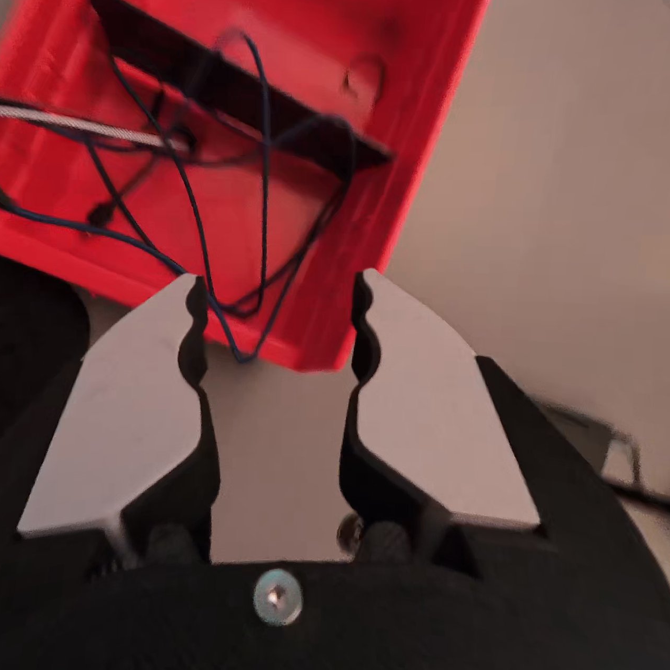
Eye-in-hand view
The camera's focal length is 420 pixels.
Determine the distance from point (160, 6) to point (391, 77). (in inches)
6.9 in.
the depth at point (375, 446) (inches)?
3.0 in.
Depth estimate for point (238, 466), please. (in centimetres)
33.1 cm.
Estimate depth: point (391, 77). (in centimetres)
31.9 cm.
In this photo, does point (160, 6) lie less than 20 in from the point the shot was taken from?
Yes.
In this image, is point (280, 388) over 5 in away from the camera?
Yes.
